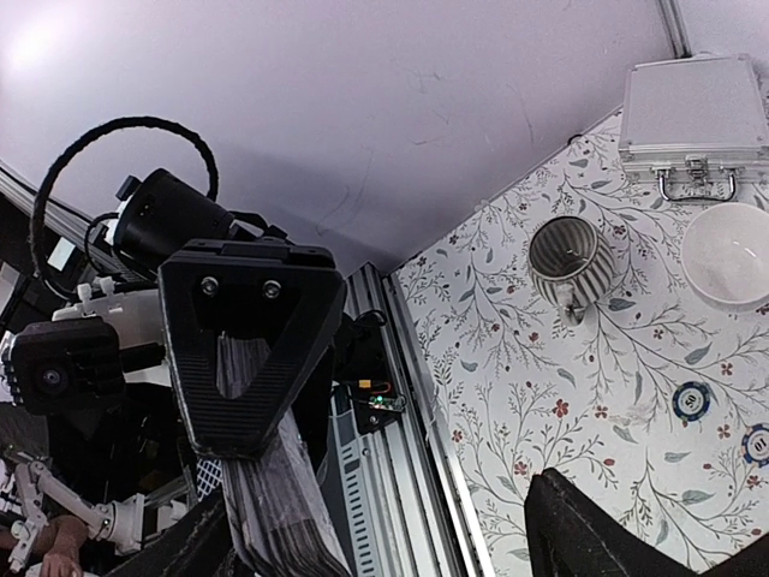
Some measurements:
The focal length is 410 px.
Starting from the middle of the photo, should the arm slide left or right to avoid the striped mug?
left

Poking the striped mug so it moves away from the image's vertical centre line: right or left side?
left

